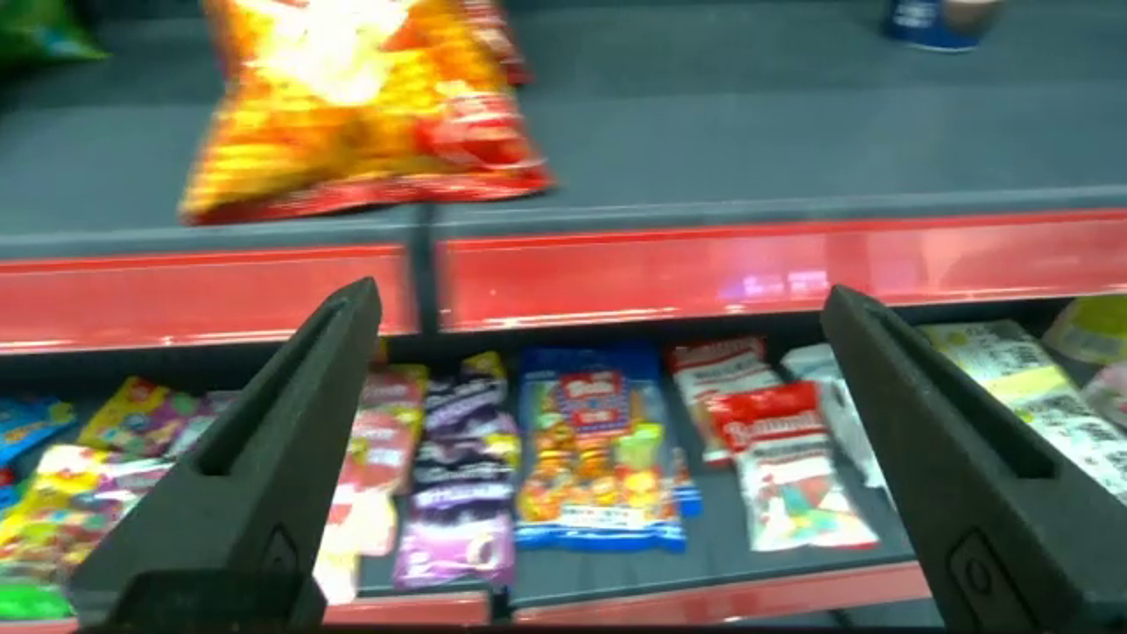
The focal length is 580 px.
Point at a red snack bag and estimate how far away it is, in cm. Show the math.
Location: (768, 423)
Endpoints: (765, 389), (815, 545)
Apparent size = √((815 − 765)² + (545 − 389)²) = 164 px
Actual size ≈ 16.5 cm
Depth = focal length × actual size / apparent size = 580 × 16.5 / 164 = 58.4 cm
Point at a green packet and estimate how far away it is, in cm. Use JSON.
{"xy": [44, 36], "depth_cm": 36.6}
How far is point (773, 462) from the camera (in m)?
0.596
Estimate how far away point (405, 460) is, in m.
0.597
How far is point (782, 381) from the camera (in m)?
0.682
